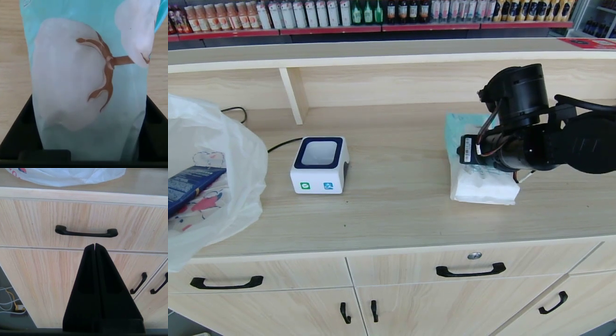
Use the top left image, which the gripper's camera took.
Operator: Straight-line distance, the spot at (8, 87) to the spot at (152, 70) in inches? Leave out the unit.
Robot: 7.0
Operator: Estimate depth: the spot at (4, 123). (Unit: inches) Leave out the unit.
Robot: 6.9
Operator: Could you estimate how far the spot at (12, 35) is from the camera in inches? Leave out the unit.
Robot: 7.7
Operator: Work out whether the spot at (162, 29) or the spot at (4, 116) is the more distant one.
Robot: spot at (162, 29)
